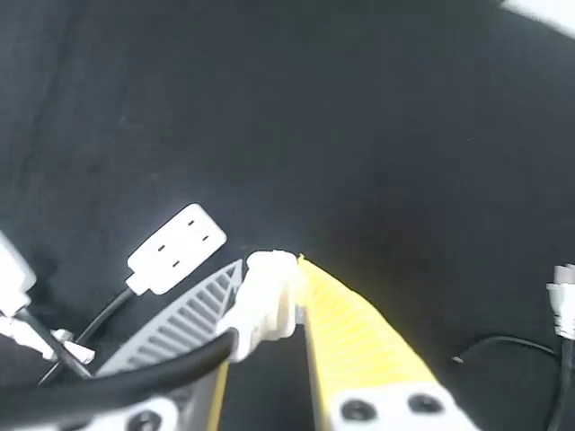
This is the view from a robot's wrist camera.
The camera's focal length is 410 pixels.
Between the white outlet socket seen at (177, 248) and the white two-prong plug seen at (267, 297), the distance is 14.2cm.
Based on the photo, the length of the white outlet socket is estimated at 6.1cm.
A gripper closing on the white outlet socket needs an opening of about 3.2cm.
